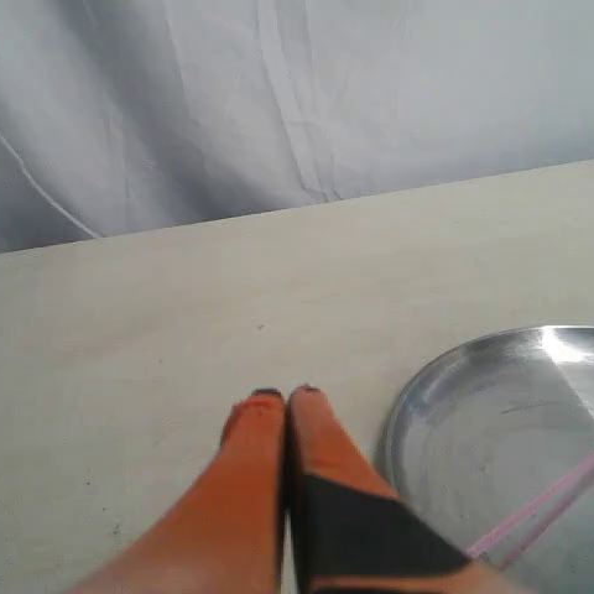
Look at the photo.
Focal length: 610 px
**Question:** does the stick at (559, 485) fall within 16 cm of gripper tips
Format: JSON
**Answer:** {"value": false}

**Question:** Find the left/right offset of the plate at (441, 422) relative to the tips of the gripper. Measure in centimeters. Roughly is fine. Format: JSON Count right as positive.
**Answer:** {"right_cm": 9}

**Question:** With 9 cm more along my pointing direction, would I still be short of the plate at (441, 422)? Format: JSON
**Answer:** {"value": true}

